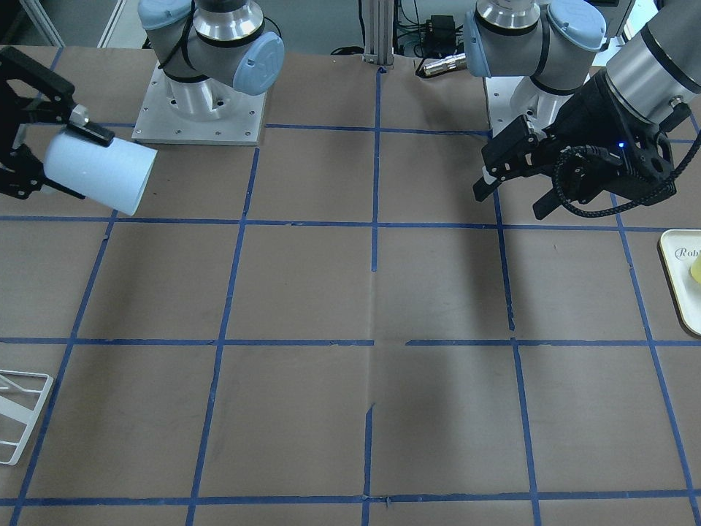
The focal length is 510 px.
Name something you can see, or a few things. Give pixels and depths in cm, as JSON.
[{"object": "aluminium frame post", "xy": [379, 14], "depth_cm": 109.3}]
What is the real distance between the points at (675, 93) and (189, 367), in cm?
76.2
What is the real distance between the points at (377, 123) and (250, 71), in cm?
30.0
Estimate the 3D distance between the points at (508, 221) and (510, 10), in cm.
37.1
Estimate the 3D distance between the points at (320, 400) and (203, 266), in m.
0.330
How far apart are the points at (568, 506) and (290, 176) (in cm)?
76.3
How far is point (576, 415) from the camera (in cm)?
80.7
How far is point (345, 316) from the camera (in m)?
0.871
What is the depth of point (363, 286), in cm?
90.2
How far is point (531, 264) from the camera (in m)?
0.941
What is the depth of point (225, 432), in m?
0.771
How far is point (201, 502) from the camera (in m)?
0.719
